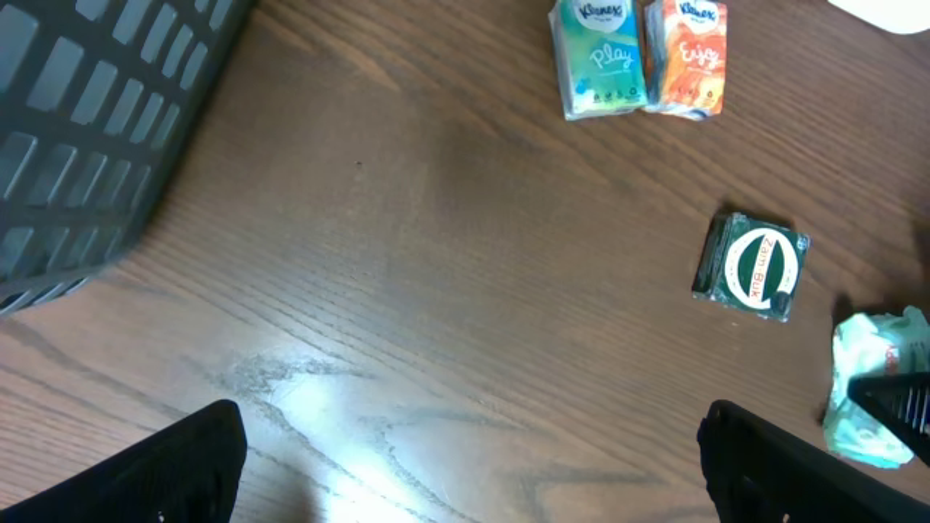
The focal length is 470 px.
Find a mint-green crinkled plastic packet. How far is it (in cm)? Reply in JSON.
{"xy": [879, 342], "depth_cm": 34.1}
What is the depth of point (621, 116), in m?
0.335
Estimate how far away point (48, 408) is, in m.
0.298
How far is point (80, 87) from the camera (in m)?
0.176
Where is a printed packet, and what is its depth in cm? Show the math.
Pixel: (686, 22)
Endpoints: (650, 60), (725, 60)
Apparent size = 725 - 650 = 75 px
Actual size ≈ 5.1 cm
Depth = focal length * actual size / apparent size = 470 * 5.1 / 75 = 32.0 cm
